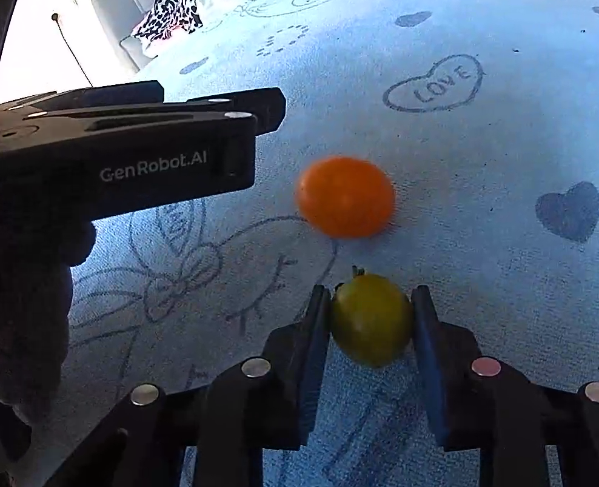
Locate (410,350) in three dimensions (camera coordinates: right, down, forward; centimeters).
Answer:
(3.9, 3.9, 12.7)

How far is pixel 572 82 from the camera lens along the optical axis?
6.90 inches

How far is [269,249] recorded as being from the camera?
0.180 m

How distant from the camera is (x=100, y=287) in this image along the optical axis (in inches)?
8.02

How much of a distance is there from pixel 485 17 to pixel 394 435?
0.330 m

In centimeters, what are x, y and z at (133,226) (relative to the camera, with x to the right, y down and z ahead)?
(-10.8, -0.9, 22.5)

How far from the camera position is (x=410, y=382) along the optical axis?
0.120m

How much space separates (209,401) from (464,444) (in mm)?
53

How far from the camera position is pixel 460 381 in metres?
0.073

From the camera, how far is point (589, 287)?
0.361 ft

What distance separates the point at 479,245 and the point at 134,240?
193 millimetres

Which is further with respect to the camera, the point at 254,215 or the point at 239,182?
the point at 254,215

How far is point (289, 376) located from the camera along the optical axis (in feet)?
0.270

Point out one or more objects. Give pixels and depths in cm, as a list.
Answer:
- blue towel (493,147): 16.8 cm
- green tomato (372,320): 11.1 cm

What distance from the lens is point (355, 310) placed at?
114mm

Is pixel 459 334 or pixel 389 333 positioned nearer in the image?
pixel 459 334

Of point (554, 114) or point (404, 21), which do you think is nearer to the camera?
point (554, 114)

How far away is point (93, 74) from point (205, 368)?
188.6cm
